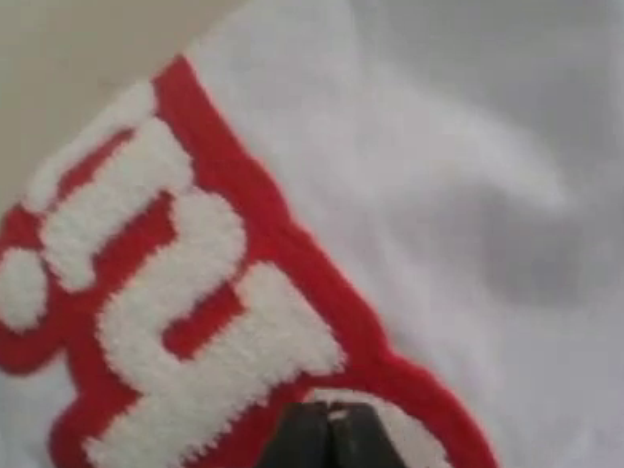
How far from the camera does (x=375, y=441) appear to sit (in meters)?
0.10

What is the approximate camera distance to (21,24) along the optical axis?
279 mm

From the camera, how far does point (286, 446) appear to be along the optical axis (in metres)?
0.10

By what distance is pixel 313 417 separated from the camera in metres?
0.11

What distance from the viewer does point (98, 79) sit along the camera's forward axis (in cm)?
26.9

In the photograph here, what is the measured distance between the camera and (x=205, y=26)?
0.864ft

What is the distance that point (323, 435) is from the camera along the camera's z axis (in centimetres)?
10.2

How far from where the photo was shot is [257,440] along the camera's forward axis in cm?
20.2
